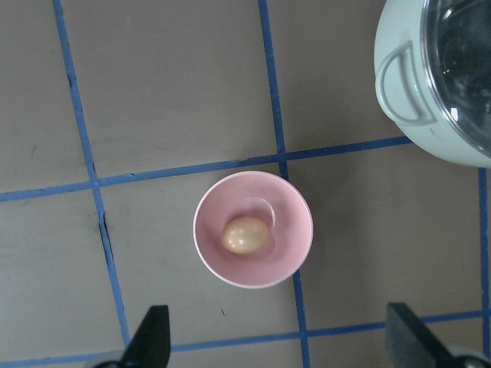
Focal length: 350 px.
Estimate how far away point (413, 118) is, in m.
0.325
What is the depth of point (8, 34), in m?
0.424
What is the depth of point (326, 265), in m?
0.460
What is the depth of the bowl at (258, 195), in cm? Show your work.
Physical span ~ 13.4 cm
Edges: (193, 230), (312, 230)
Span in pixels = 312 - 193 = 119 px
Distance from the camera = focal length * physical span / span in pixels = 350 * 13.4 / 119 = 39.4 cm
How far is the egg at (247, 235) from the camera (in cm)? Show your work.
Physical span ~ 5.7 cm
Edges: (222, 235), (269, 235)
Span in pixels = 269 - 222 = 47 px
Distance from the camera = focal length * physical span / span in pixels = 350 * 5.7 / 47 = 42.4 cm
